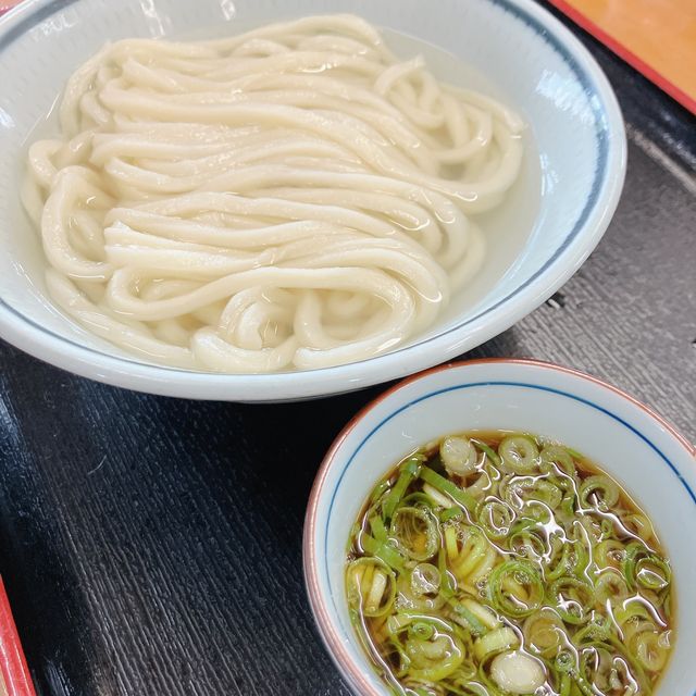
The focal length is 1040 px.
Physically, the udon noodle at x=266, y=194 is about 16.1 centimeters in length.
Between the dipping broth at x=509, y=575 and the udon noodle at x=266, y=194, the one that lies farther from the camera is the udon noodle.
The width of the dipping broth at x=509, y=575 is 8.5 centimeters.
